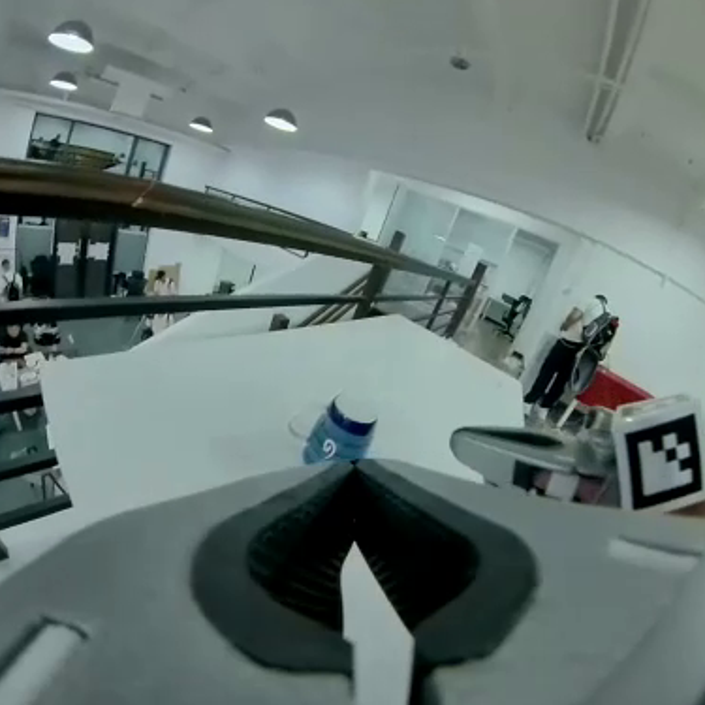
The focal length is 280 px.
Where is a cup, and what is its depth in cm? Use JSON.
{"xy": [344, 429], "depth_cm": 30.8}
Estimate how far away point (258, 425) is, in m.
0.365
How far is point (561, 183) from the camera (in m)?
3.036
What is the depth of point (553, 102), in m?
2.587
